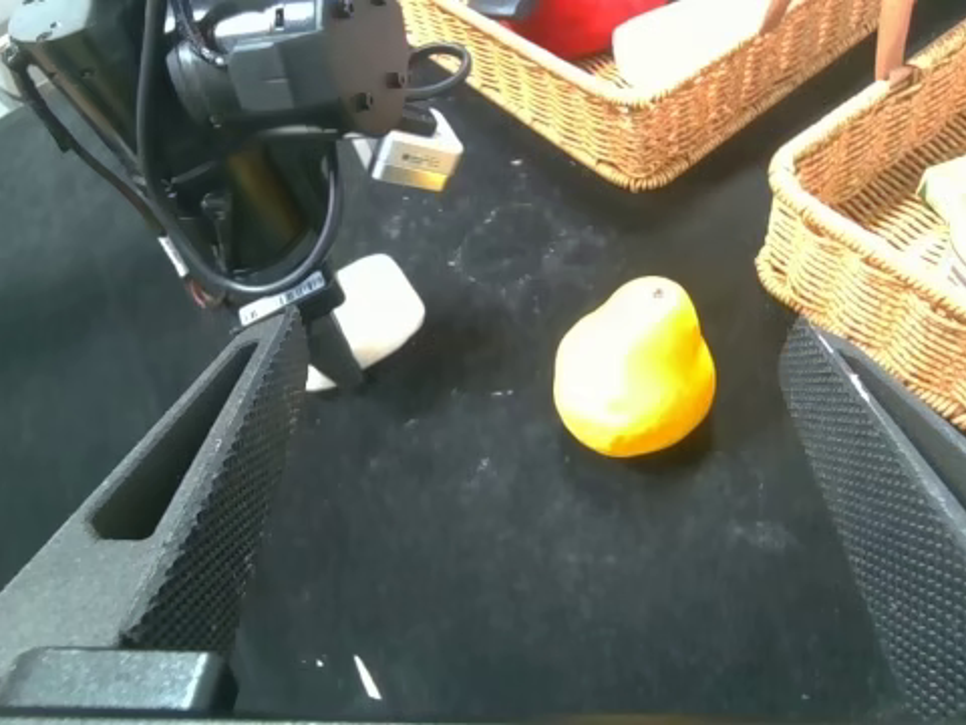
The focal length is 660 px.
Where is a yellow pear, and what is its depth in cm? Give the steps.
Pixel: (634, 361)
Endpoints: (557, 410), (701, 338)
Span in pixels = sqrt((701 - 557)^2 + (410 - 338)^2) = 161 px
True span: about 7.0 cm
Depth = focal length * true span / span in pixels = 660 * 7.0 / 161 = 28.7 cm
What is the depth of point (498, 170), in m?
0.443
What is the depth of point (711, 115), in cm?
38.9
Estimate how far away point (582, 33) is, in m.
0.459
